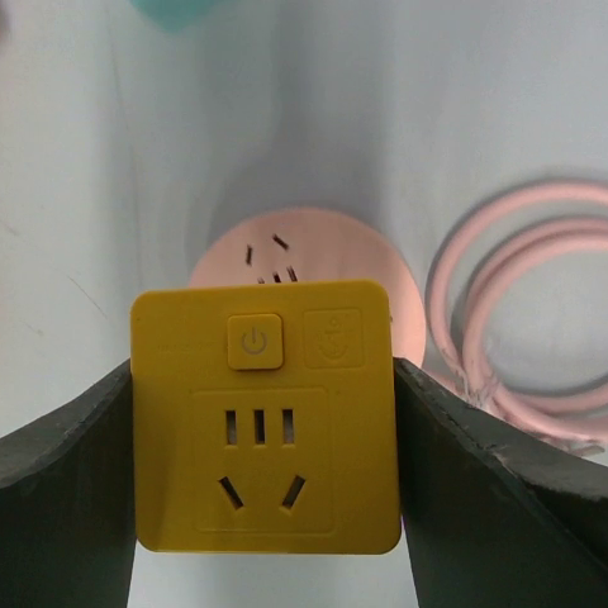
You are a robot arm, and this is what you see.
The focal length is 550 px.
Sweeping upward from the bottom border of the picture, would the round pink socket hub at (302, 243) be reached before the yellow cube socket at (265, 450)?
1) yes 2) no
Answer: 2) no
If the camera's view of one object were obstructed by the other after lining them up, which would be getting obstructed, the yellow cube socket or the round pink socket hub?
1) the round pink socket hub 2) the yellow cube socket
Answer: 1) the round pink socket hub
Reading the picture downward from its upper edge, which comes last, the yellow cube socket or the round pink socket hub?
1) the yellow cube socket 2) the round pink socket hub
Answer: 1) the yellow cube socket
